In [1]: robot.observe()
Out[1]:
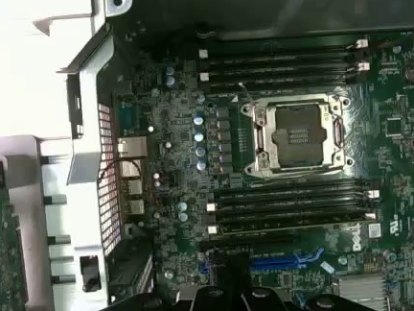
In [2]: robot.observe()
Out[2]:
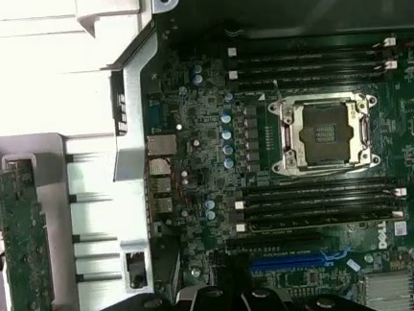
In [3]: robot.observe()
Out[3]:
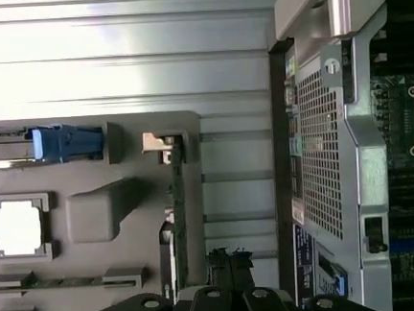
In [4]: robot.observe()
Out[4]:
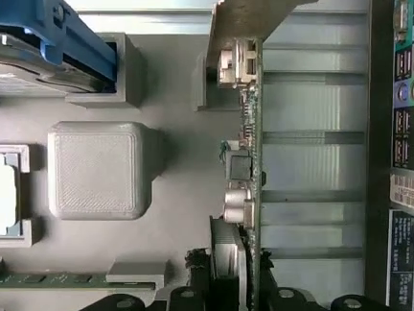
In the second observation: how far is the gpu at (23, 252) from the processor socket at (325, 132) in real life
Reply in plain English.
Close to 28.3 cm.
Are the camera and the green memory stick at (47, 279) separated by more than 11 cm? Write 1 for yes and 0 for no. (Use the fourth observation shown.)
1
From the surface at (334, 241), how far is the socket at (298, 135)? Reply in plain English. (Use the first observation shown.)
roughly 10.7 cm
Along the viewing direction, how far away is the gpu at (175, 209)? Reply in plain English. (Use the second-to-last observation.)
29.0 cm.
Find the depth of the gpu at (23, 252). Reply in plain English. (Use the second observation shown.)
The camera is 30.8 cm from the gpu at (23, 252).
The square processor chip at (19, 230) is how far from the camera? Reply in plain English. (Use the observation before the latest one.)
It's roughly 34.9 cm from the lens.
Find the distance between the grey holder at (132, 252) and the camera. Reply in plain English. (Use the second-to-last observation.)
Somewhere near 36.7 cm.
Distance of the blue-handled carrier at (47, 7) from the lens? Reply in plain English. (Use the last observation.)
Its depth is about 10.8 cm.
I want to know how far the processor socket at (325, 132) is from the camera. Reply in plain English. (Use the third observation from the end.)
It's 35.1 cm away.
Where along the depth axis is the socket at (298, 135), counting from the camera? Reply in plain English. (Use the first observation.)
The camera is 35.0 cm from the socket at (298, 135).
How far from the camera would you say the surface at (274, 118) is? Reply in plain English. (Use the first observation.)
About 34.8 cm.
